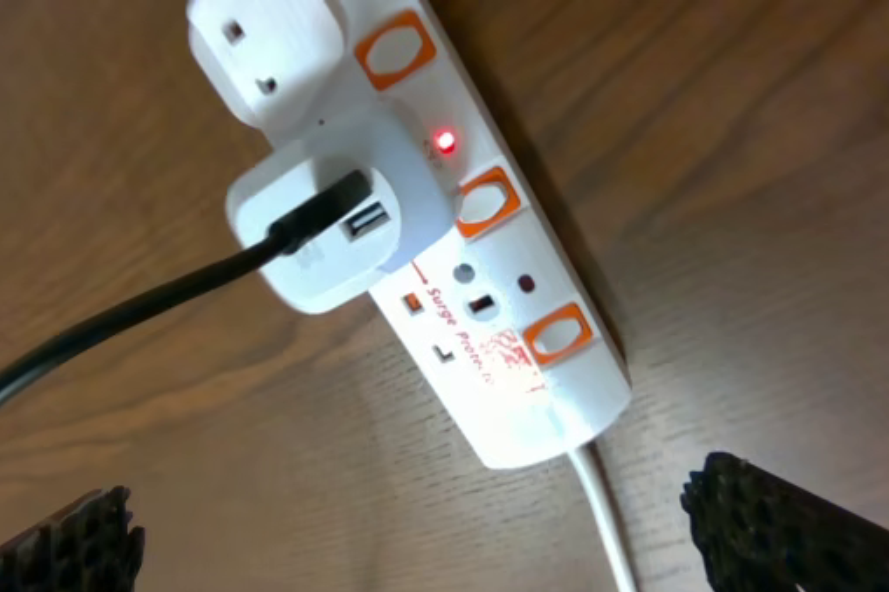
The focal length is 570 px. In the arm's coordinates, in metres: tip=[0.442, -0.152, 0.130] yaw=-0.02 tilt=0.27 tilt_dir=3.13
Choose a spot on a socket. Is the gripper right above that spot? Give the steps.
Socket: pixel (507, 287)
Where the gripper would land: (480, 280)
Gap right in the image ≈ 0.009 m
Gap up in the image ≈ -0.002 m
Image right, in the arm's axes = (cos(yaw), sin(yaw)) = (cos(-0.02), sin(-0.02)) = (1.000, -0.020)
Image up, in the arm's axes = (-sin(yaw), cos(yaw)) = (0.020, 1.000)
Move = gap right × image right + gap up × image up = 0.009 × (1.000, -0.020) + (-0.002) × (0.020, 1.000) = (0.009, -0.002) m
Target = tip + move = (0.442, -0.152) + (0.009, -0.002) = (0.451, -0.154) m
Distance to move = √(0.009² + (-0.002)²) = 0.009 m
Lined up (within 0.02 m)? 0.009 < 0.02, so yes
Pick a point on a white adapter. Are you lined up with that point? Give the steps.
White adapter: pixel (332, 269)
Where the gripper would land: (480, 280)
Gap right in the image ≈ -0.041 m
Gap up in the image ≈ 0.010 m
Image right, in the arm's axes = (cos(yaw), sin(yaw)) = (cos(-0.02), sin(-0.02)) = (1.000, -0.020)
Image up, in the arm's axes = (-sin(yaw), cos(yaw)) = (0.020, 1.000)
Move = gap right × image right + gap up × image up = -0.041 × (1.000, -0.020) + 0.010 × (0.020, 1.000) = (-0.041, 0.011) m
Target = tip + move = (0.442, -0.152) + (-0.041, 0.011) = (0.401, -0.141) m
Distance to move = √((-0.041)² + 0.011²) = 0.042 m
Lined up (within 0.02 m)? 0.042 ≥ 0.02, so no
